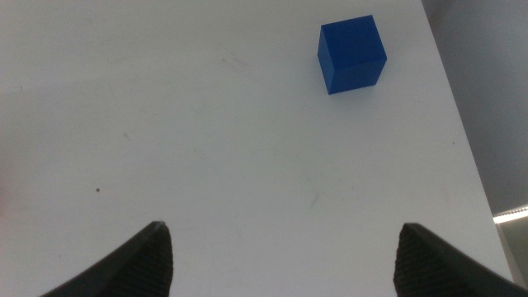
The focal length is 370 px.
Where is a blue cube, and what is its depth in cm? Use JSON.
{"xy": [351, 53], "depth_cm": 34.6}
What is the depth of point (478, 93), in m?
0.557
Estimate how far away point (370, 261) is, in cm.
33.6
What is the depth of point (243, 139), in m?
0.384
